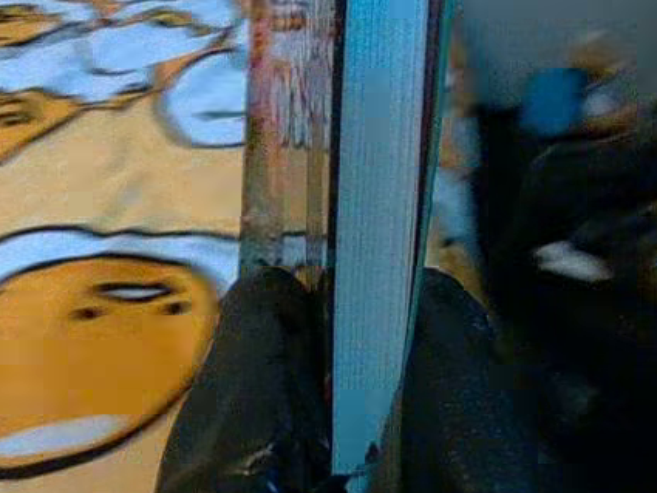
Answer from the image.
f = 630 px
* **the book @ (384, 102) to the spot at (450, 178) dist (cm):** 43.5
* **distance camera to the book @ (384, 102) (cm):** 6.4
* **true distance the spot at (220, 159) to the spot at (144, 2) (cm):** 33.6
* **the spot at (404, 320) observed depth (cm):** 6.7
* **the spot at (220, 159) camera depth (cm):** 40.0
